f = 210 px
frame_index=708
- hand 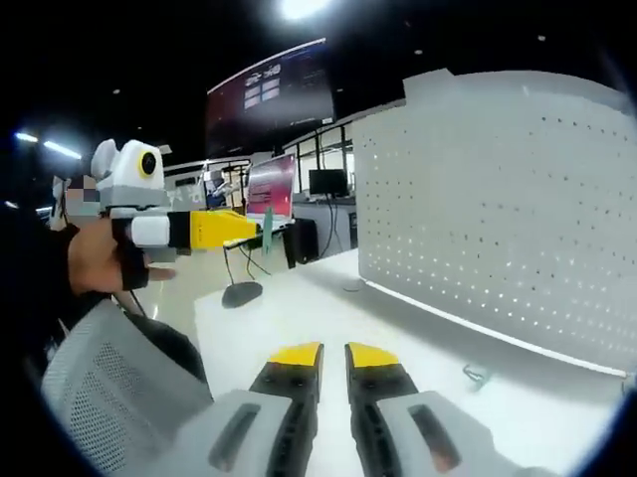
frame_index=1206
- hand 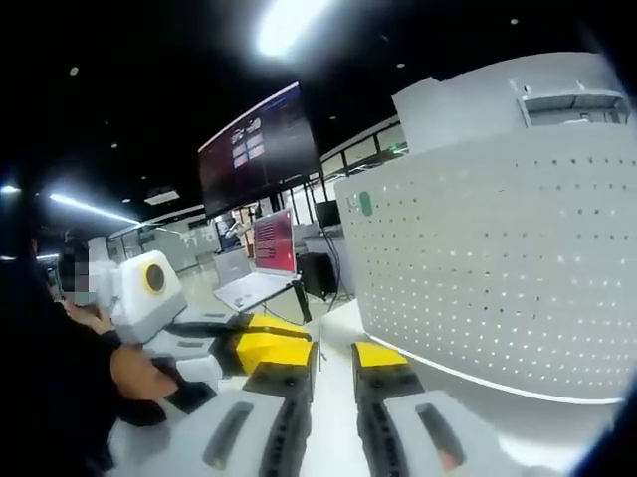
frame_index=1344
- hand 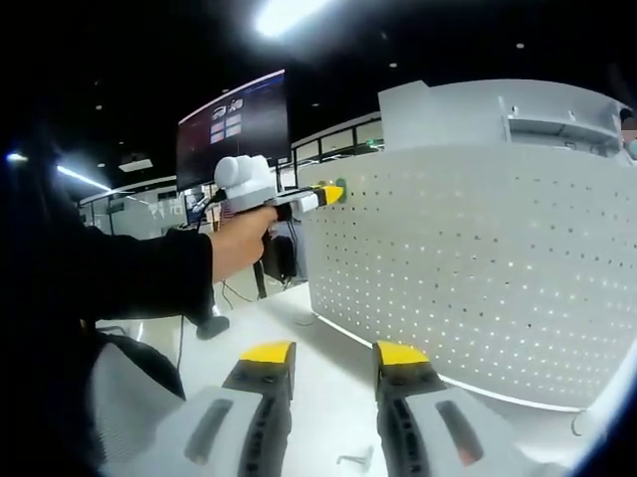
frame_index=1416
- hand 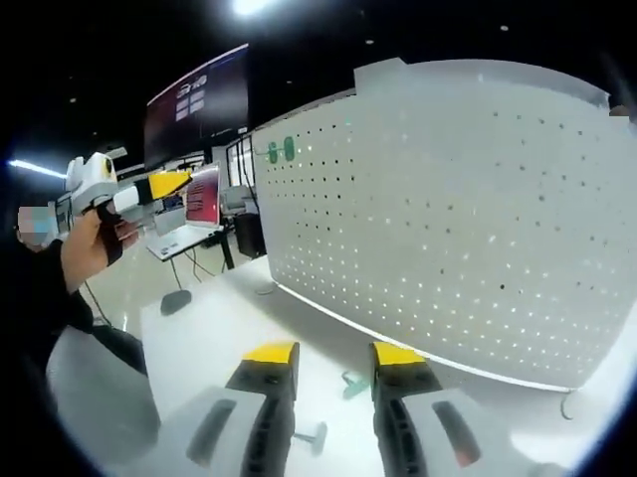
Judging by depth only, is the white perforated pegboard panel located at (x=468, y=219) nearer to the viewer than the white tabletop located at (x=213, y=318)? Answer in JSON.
{"result": true}
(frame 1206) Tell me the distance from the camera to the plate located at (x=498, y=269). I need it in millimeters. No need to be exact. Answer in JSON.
{"result_mm": 198}
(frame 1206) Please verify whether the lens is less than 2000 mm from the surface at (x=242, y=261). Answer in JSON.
{"result": false}
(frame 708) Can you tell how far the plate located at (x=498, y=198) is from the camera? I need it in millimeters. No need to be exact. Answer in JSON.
{"result_mm": 215}
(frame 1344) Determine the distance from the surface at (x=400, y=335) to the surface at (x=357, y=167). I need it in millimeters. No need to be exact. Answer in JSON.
{"result_mm": 303}
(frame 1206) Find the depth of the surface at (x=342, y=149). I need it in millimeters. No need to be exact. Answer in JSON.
{"result_mm": 4507}
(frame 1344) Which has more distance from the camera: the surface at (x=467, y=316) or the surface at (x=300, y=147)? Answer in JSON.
{"result": "surface at (x=300, y=147)"}
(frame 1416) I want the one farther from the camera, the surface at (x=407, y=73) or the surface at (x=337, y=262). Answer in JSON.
{"result": "surface at (x=407, y=73)"}
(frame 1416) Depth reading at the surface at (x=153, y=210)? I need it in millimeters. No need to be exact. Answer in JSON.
{"result_mm": 3774}
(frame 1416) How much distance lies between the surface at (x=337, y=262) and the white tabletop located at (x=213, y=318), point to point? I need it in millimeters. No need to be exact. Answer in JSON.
{"result_mm": 306}
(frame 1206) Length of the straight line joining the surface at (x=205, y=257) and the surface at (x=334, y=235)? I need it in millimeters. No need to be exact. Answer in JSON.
{"result_mm": 4263}
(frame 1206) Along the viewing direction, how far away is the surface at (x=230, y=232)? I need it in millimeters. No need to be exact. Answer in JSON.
{"result_mm": 4563}
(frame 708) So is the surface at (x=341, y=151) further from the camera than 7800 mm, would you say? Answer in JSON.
{"result": false}
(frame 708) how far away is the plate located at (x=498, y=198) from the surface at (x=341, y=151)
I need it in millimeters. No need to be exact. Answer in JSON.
{"result_mm": 4663}
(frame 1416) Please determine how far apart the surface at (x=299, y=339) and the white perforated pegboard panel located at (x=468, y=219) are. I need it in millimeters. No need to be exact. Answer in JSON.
{"result_mm": 318}
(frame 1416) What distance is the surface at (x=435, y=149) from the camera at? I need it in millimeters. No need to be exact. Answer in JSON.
{"result_mm": 185}
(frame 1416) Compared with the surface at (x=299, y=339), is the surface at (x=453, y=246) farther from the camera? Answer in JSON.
{"result": false}
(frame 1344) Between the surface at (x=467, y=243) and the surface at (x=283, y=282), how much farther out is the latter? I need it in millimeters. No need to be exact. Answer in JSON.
{"result_mm": 2511}
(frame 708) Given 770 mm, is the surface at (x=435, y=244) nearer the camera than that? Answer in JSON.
{"result": true}
